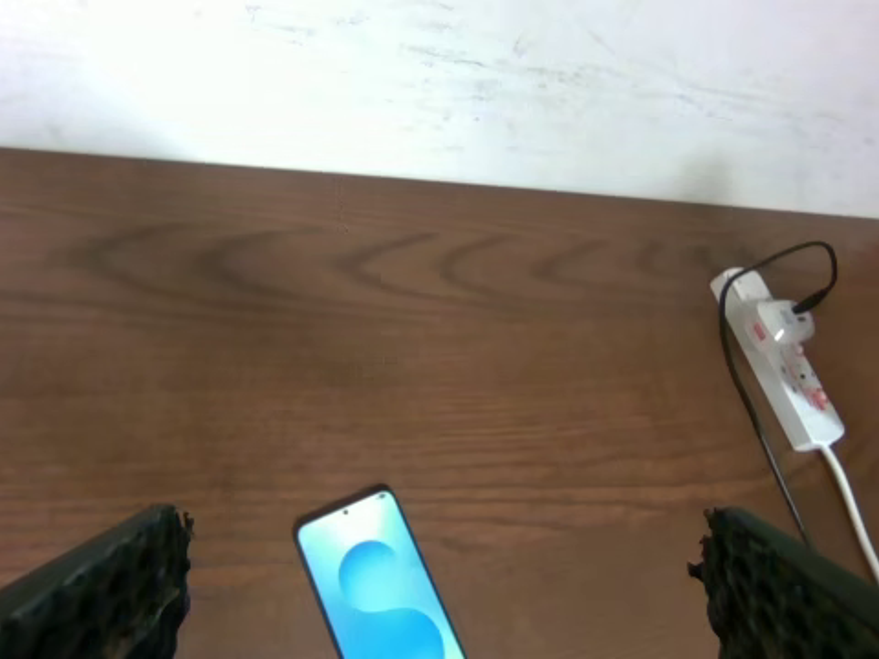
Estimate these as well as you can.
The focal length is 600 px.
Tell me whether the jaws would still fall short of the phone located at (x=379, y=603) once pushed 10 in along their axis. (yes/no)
No
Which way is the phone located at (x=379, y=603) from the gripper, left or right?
left
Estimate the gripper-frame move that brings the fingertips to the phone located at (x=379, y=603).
1.7 in to the left, 10.3 in down and 7.9 in forward
